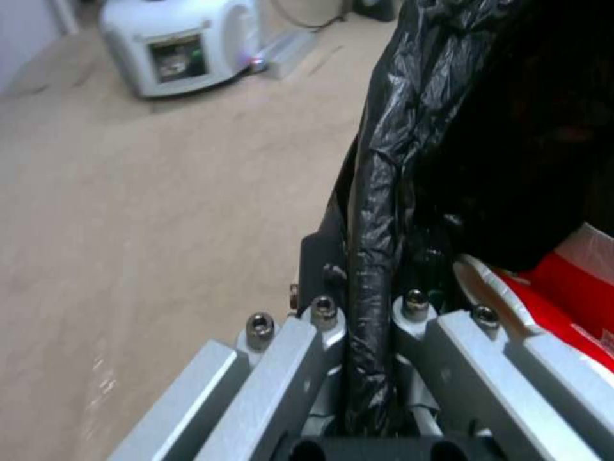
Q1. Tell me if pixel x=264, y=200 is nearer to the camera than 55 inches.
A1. yes

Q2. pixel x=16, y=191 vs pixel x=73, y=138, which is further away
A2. Pixel x=73, y=138, I'd say.

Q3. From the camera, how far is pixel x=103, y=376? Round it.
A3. 20 inches from the camera.

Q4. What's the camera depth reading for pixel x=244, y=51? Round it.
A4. The depth is 40 inches.

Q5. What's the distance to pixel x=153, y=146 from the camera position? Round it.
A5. That's 35 inches.

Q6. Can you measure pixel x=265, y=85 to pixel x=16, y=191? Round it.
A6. ~28 inches

